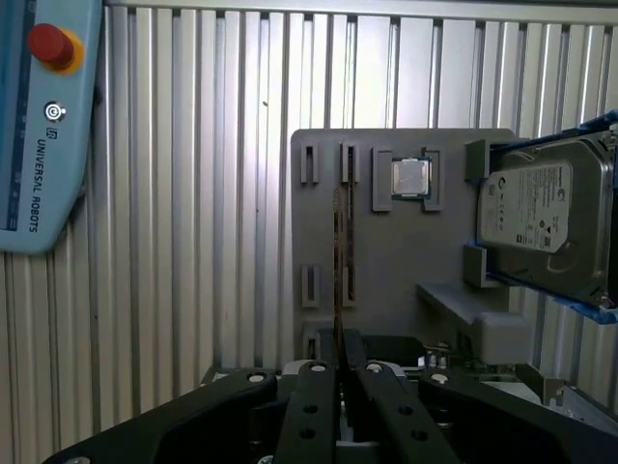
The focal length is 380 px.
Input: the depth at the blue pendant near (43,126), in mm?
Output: The camera is 316 millimetres from the blue pendant near (43,126).
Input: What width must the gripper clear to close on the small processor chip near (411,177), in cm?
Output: Looks like 3.3 centimetres.
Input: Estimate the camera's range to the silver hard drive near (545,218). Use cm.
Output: The camera is 25.7 centimetres from the silver hard drive near (545,218).
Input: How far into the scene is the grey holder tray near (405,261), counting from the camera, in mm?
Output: I'd estimate 357 millimetres.
